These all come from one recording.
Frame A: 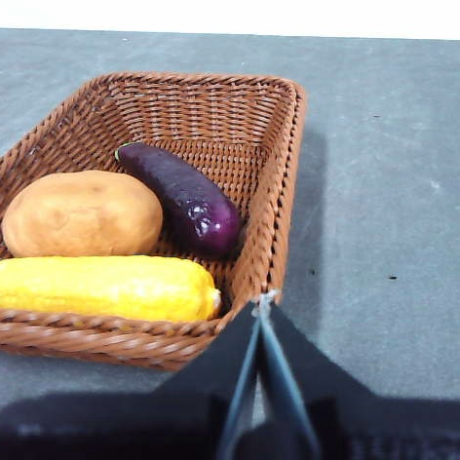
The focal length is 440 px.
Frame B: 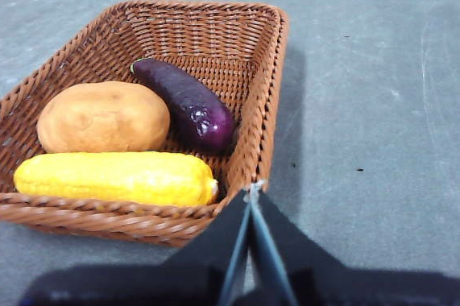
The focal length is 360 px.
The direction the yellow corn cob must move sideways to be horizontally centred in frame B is right.
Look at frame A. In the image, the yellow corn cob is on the left.
